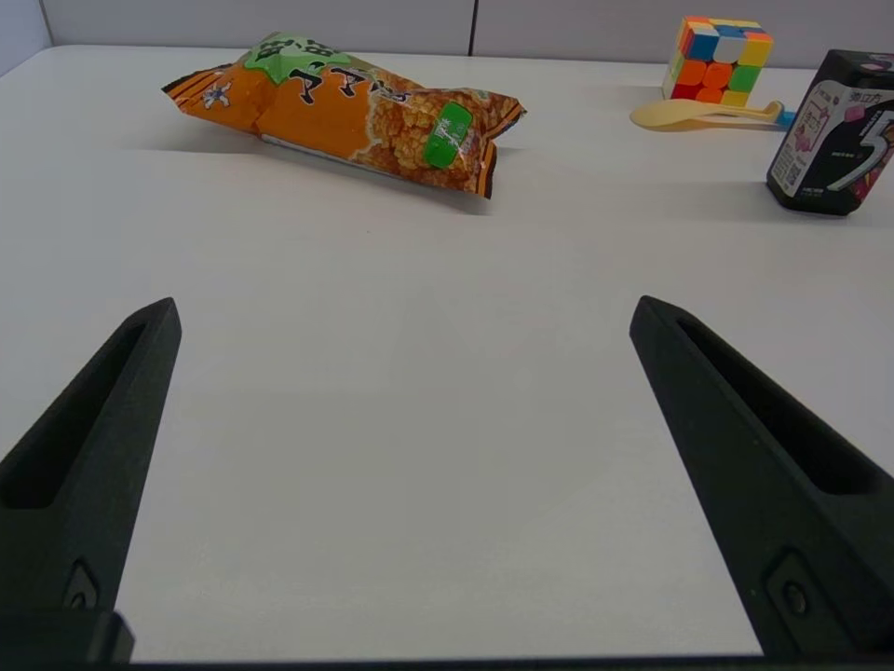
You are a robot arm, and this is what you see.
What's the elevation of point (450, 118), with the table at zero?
4.1 centimeters

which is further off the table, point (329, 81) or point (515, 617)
Point (329, 81)

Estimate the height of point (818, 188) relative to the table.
1.6 centimeters

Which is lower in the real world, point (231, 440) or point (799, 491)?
Point (231, 440)

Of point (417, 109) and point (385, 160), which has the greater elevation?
Point (417, 109)

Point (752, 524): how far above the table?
9.9 centimeters

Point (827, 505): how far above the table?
11.1 centimeters

